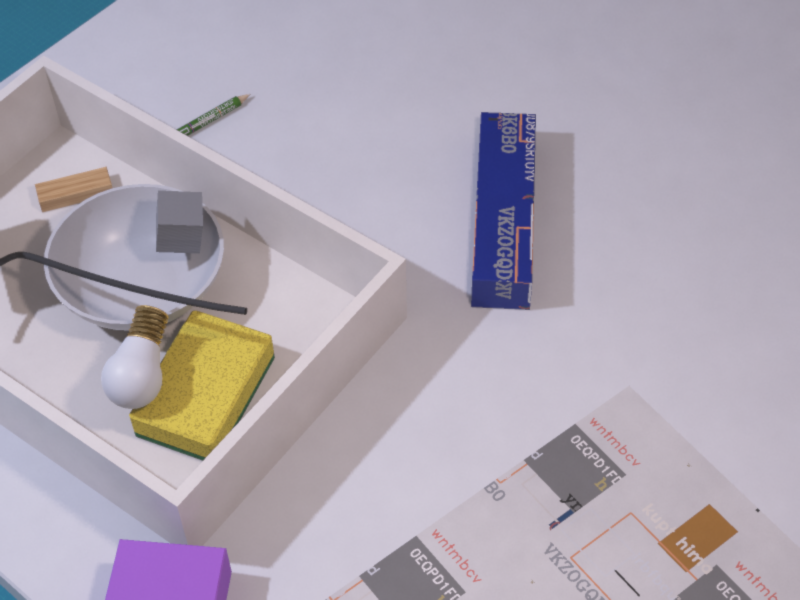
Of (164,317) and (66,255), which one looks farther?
(66,255)

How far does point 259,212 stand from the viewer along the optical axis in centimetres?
118.5

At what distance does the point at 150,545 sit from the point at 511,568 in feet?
0.827

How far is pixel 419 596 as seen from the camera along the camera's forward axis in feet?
3.370

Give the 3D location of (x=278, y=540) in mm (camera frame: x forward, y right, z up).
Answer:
(1056, -87, -172)

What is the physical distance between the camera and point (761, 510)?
3.489 ft

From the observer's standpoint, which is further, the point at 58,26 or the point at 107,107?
the point at 58,26

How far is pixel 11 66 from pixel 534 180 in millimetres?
1245

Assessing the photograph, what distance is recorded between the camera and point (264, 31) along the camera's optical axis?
4.506 ft

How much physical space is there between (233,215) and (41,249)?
6.33 inches

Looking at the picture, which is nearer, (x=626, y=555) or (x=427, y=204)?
(x=626, y=555)

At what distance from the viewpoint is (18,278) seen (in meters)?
1.199

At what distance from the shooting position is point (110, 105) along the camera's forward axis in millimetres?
1218

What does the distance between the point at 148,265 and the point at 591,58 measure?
0.449m

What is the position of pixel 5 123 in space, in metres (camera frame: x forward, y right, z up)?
(1.238, -0.331, 0.148)

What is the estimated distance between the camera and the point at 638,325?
1164 mm

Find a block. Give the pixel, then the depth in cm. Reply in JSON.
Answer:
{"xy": [179, 222], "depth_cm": 114.5}

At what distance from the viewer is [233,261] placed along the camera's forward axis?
1206mm
